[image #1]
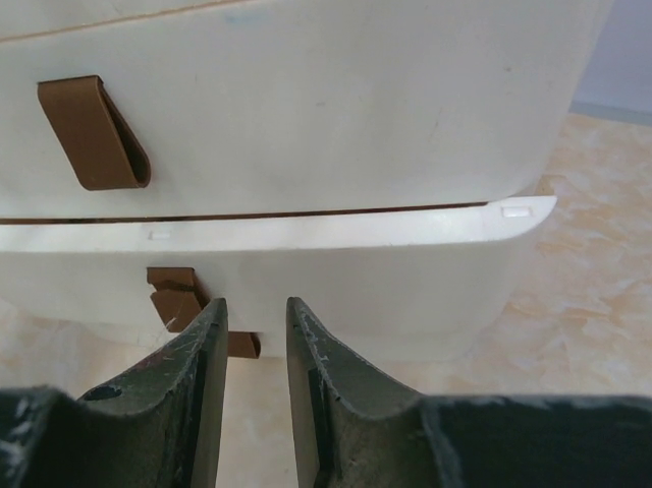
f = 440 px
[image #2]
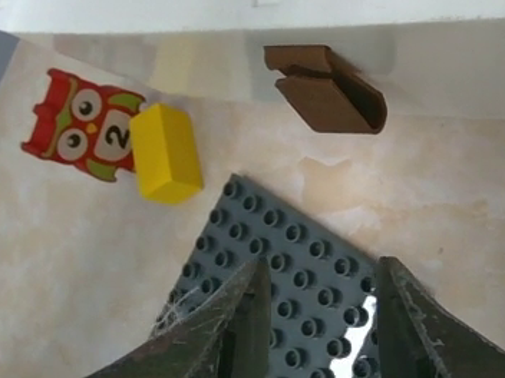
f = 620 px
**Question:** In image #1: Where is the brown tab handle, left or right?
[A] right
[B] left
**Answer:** B

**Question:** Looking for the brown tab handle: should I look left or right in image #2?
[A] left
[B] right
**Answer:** B

